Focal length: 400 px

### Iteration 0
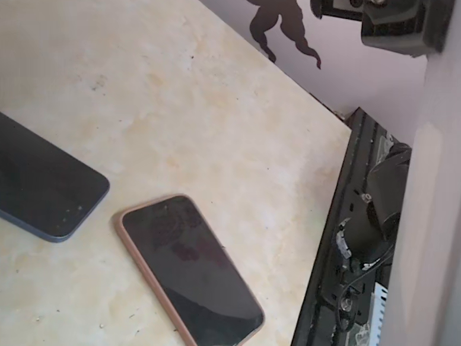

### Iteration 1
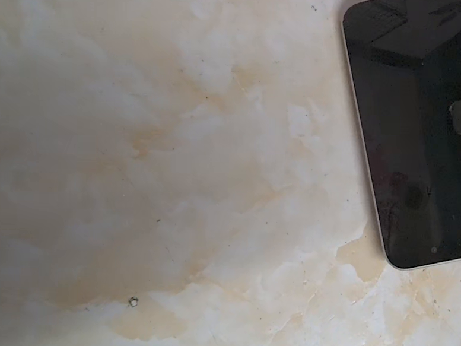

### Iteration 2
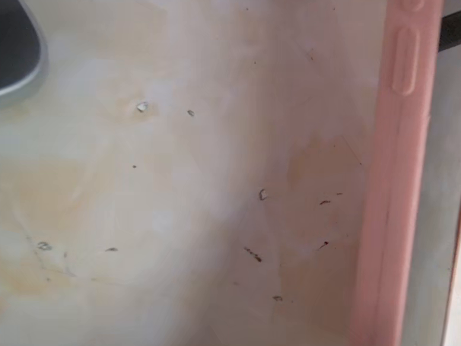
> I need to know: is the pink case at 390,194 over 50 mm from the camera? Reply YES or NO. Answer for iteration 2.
YES
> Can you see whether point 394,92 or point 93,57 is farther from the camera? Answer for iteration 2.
point 93,57
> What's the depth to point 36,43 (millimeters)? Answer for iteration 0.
approx. 492 mm
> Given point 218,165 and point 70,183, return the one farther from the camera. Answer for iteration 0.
point 218,165
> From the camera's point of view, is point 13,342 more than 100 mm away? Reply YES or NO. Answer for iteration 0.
YES
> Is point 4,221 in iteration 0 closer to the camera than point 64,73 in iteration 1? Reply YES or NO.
NO
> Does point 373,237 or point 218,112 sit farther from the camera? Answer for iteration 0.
point 218,112
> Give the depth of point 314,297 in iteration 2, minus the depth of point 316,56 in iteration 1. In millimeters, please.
-100 mm
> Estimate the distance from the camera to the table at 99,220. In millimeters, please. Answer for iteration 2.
approx. 112 mm
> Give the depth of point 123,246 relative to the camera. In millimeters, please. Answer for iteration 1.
approx. 187 mm
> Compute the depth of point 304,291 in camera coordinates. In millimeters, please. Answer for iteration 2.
approx. 123 mm
